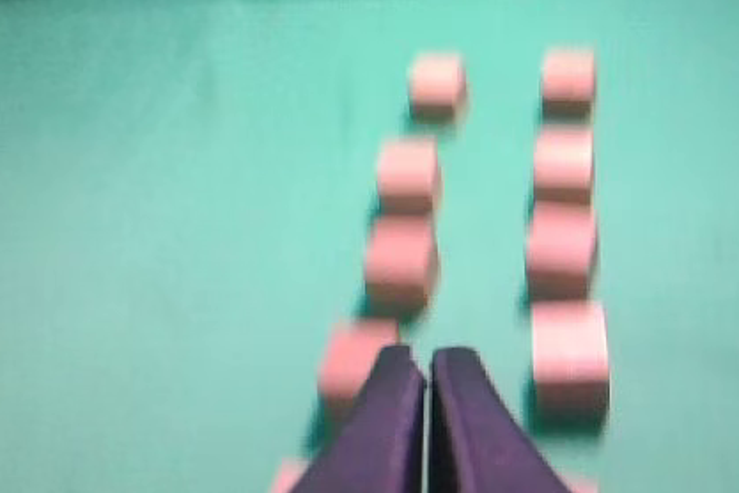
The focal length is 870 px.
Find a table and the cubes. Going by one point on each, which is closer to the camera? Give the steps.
Table: pixel (85, 288), depth ~ 44.6 cm
Cubes: pixel (562, 249), depth ~ 39.5 cm
Compare the depths: 39.5 < 44.6
Closer to the camera: cubes
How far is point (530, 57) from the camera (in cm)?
56.1
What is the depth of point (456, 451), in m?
0.088
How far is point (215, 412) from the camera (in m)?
0.376
